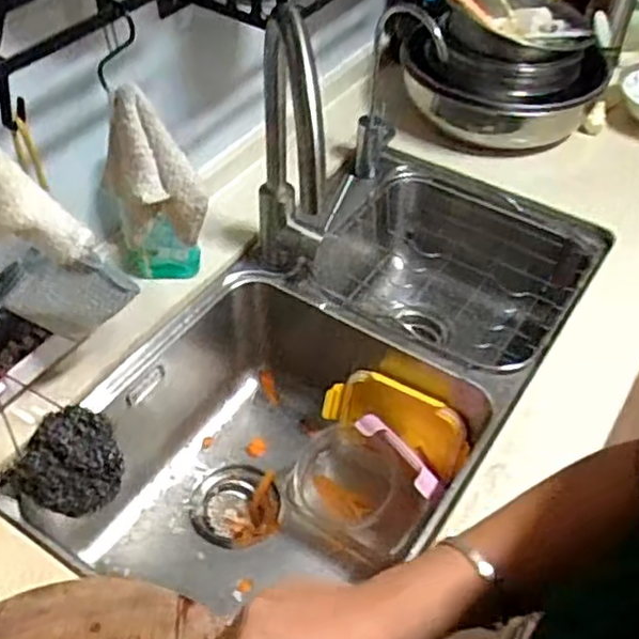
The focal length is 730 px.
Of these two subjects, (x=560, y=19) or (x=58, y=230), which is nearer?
(x=58, y=230)

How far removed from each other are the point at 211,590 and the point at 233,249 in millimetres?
408

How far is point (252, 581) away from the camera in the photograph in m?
0.840

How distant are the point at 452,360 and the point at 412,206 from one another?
302 mm

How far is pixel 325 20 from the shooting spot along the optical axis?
1.010 metres

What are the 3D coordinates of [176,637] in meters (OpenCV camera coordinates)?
(-0.110, 0.246, 0.561)

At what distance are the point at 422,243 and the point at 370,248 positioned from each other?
7.8 centimetres

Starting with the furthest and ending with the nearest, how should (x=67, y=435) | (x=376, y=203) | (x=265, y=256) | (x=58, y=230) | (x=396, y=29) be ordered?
(x=396, y=29) > (x=376, y=203) > (x=265, y=256) > (x=67, y=435) > (x=58, y=230)

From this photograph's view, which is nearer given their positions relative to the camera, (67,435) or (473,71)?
(67,435)

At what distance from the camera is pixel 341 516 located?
0.851 meters

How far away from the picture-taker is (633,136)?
1.091 m

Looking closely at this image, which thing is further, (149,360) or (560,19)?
(560,19)

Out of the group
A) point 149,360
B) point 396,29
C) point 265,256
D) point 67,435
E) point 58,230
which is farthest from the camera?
point 396,29

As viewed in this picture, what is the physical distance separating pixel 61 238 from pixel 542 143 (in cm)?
73.8

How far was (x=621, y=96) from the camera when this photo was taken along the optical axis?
3.671ft

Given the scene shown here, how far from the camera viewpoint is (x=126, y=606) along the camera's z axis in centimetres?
57.1

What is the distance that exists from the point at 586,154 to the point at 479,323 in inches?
11.47

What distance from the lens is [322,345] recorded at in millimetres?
1019

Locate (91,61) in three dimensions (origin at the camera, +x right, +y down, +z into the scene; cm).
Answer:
(-21.0, -23.8, 67.5)

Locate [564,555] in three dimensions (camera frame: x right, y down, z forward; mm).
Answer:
(158, 152, 470)

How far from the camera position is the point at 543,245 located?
99.5 centimetres

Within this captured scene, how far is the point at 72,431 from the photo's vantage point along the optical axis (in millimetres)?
710

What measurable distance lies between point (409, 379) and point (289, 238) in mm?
224
